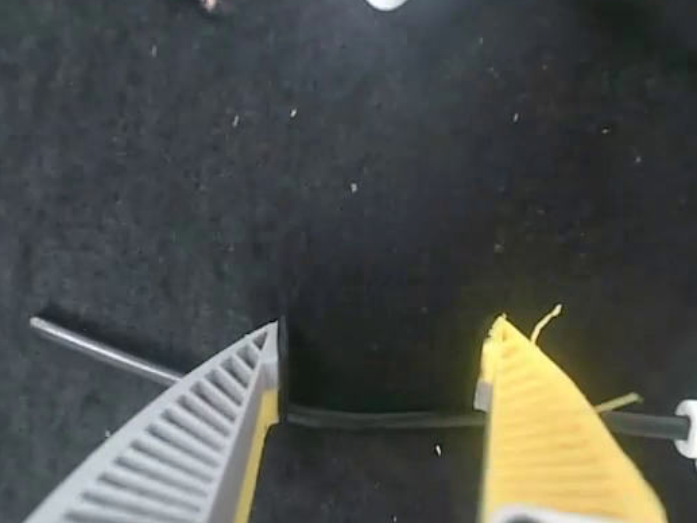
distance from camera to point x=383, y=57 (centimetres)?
11.1 cm
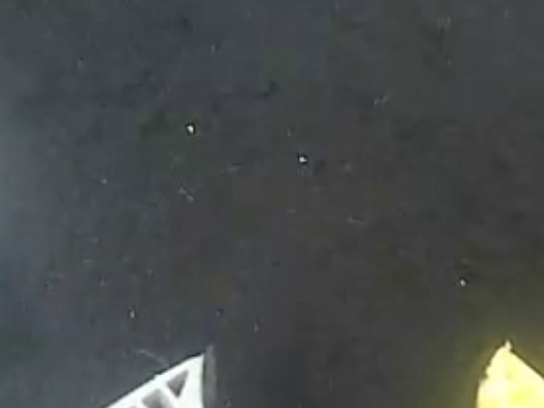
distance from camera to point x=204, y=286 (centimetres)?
19.6 cm
